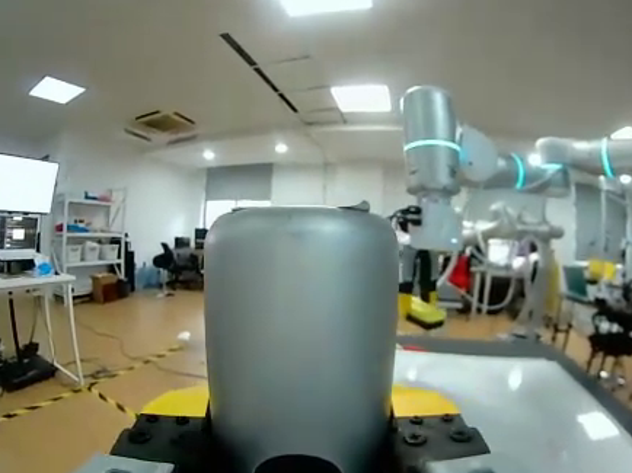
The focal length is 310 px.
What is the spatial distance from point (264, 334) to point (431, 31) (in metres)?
2.566

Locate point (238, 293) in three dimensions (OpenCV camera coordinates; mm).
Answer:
(-18, 13, 70)

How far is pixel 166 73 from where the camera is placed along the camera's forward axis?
2.496 metres

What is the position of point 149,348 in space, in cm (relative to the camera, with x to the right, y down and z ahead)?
(-145.4, 96.4, 228.3)

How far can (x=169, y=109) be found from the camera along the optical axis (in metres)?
3.361

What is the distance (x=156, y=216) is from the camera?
16.502 feet

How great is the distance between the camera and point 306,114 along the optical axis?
3.749 m

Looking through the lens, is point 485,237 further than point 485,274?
No

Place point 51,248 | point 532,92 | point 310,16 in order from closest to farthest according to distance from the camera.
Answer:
point 310,16, point 532,92, point 51,248

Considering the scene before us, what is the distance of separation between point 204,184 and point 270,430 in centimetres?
625.5

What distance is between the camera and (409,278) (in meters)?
0.504

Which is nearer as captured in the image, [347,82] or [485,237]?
[485,237]

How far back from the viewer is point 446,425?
72mm

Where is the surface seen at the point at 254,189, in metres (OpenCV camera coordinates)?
(-1.117, -0.853, 5.491)

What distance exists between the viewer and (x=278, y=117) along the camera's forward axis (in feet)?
12.570

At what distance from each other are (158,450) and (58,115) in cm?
481.2

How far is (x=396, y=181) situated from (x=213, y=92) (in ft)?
10.622

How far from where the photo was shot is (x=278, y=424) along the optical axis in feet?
0.215

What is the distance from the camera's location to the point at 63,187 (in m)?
3.399

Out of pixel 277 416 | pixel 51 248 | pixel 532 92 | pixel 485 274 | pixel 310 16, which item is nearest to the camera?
pixel 277 416

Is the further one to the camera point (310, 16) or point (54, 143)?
point (54, 143)

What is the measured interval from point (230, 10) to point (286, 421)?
7.982 feet

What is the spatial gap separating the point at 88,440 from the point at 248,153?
4777mm
